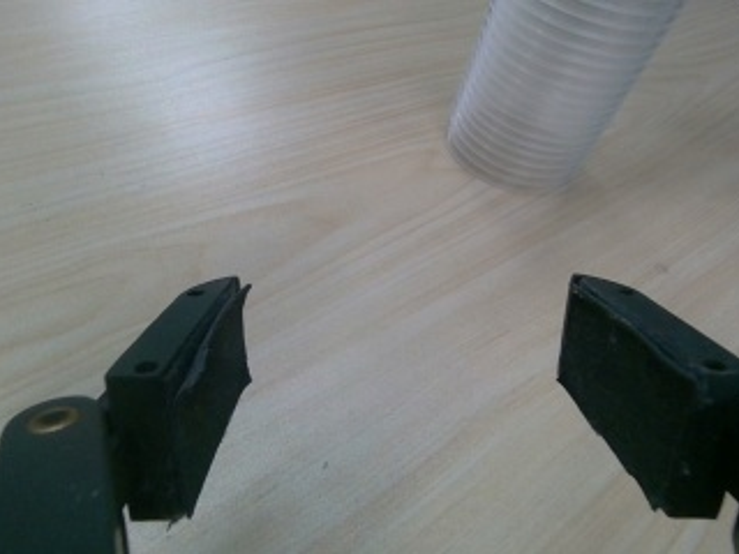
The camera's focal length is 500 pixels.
Can you tell if the point at column 636, row 137 is closer to the camera than the point at column 562, row 167?
A: Yes B: No
B: No
Now find how far the point at column 250, row 423 is from the point at column 636, row 137.
A: 18 inches B: 49 inches C: 11 inches D: 29 inches
C: 11 inches
Find the distance between the point at column 338, row 95 and the point at column 213, row 349.
A: 14 inches B: 8 inches C: 5 inches D: 3 inches
B: 8 inches
